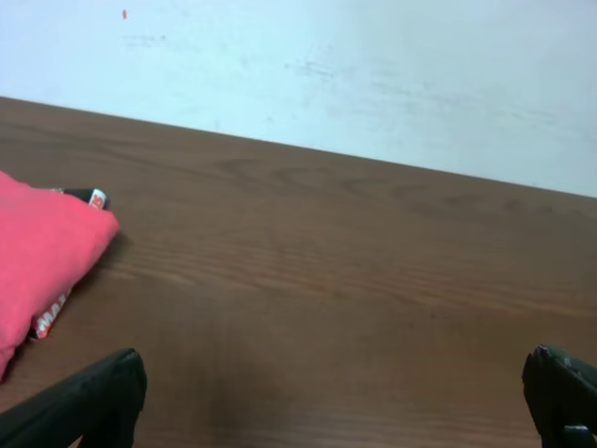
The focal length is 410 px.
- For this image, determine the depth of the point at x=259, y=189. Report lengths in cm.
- approx. 62.5 cm
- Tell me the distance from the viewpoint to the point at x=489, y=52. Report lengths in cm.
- approx. 62.8 cm
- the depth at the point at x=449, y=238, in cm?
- approx. 62.0 cm
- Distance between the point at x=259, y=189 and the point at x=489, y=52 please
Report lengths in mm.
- approx. 433 mm
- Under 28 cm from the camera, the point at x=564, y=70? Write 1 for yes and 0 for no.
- 0
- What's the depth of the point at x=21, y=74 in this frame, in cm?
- approx. 66.6 cm
